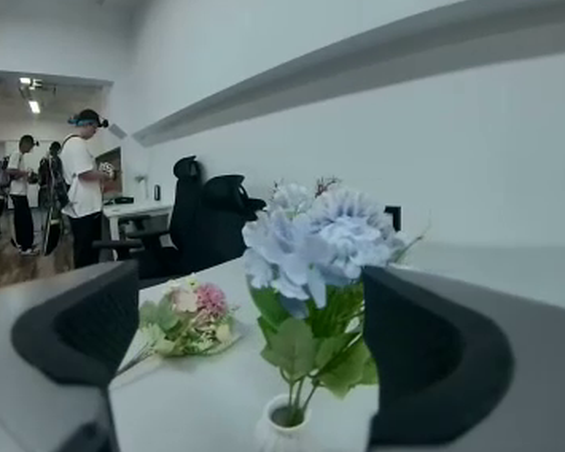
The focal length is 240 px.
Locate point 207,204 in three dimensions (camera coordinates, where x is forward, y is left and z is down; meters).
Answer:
(1.242, 0.394, -0.104)

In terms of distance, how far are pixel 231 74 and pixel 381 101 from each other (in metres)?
0.730

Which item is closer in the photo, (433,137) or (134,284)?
(134,284)

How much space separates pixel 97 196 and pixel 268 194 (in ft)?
4.160

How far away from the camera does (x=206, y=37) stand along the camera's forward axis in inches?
42.26

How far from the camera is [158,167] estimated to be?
213.1 centimetres

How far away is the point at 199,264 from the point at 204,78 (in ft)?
3.403

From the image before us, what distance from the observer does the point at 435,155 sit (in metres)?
0.715

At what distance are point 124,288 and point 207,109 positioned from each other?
1577mm

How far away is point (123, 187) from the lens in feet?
8.466

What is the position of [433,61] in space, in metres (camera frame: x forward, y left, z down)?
(0.617, -0.527, -0.503)

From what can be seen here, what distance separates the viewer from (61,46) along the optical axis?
4.489 ft

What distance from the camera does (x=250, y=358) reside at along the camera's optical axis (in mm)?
410

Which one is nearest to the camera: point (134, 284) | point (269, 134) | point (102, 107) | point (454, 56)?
point (134, 284)

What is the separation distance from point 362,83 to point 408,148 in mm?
303

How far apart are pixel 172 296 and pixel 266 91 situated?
1063 mm

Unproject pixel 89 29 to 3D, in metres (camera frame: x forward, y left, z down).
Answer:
(1.514, 2.087, -1.989)

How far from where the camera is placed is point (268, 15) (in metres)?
0.784

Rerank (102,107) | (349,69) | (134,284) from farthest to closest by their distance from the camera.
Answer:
(102,107) > (349,69) > (134,284)

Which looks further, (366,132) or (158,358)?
(366,132)

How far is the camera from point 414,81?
67.9 centimetres

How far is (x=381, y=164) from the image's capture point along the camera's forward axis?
2.754 ft

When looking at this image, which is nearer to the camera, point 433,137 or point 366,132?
point 433,137
